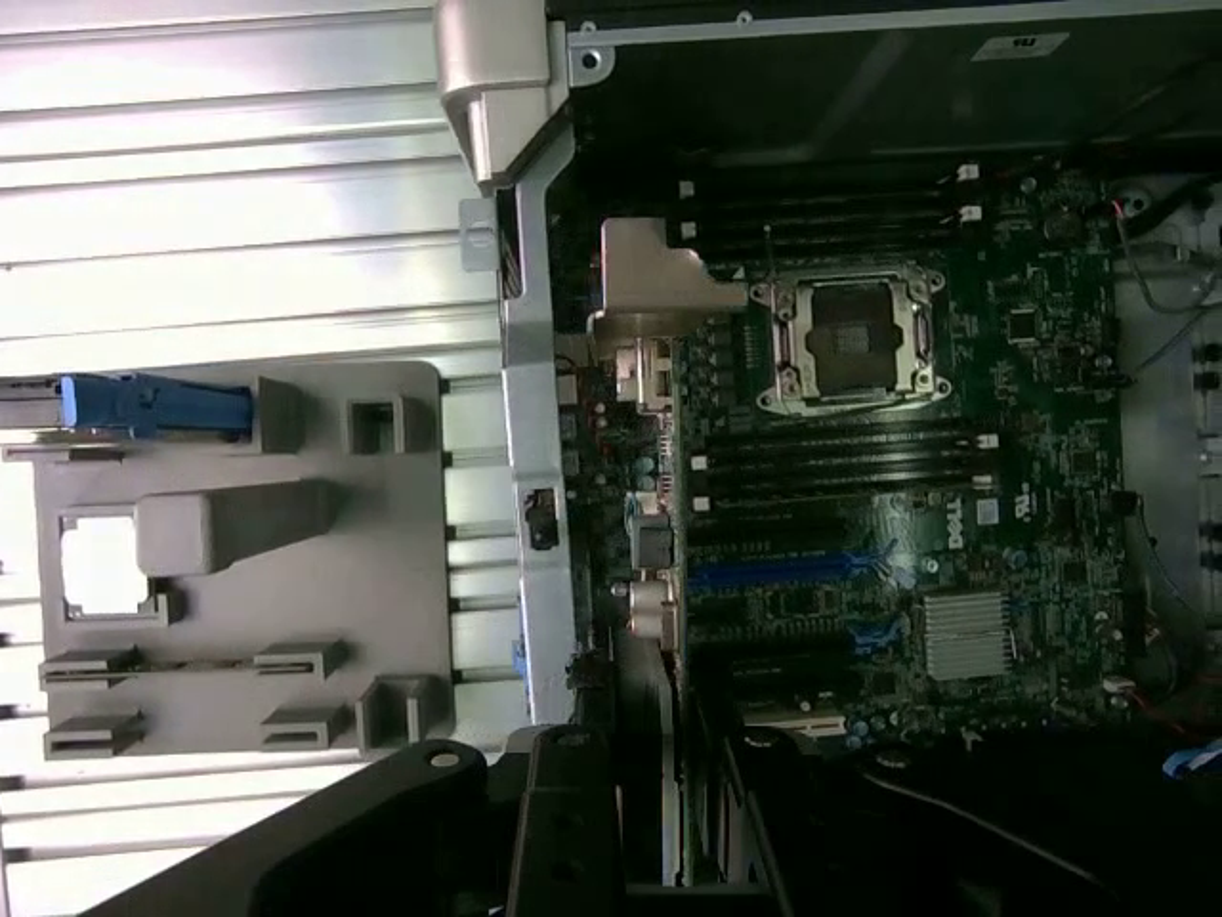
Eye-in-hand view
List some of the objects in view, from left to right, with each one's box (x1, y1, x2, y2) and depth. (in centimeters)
- blue plastic part: [61, 374, 254, 439]; 27.6 cm
- green computer motherboard: [672, 197, 1142, 747]; 39.6 cm
- blue plastic part: [687, 552, 878, 590]; 39.2 cm
- blue plastic part: [848, 617, 903, 655]; 38.7 cm
- silver heat sink: [924, 592, 1010, 682]; 39.0 cm
- white square chip: [976, 499, 1001, 527]; 39.5 cm

